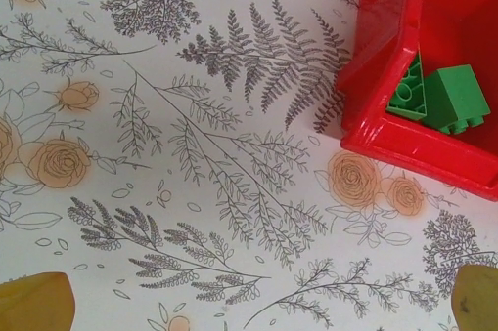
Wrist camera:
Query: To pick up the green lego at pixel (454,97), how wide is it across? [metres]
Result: 0.038 meters
